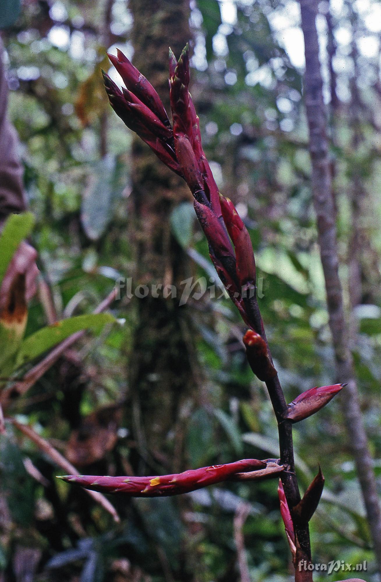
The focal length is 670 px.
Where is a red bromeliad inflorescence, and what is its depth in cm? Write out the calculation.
Position in the image: (232, 277)
Edge pixels: (171, 53), (306, 579)
Size in pixels = sqrt((306 - 171)^2 + (579 - 53)^2) = 543 px
Physical size: about 42.0 cm
Distance from the camera = focal length * physical size / size in pixels = 670 * 42.0 / 543 = 51.8 cm
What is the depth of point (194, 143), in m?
0.542
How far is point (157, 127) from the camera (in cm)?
55.2
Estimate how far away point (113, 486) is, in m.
0.480
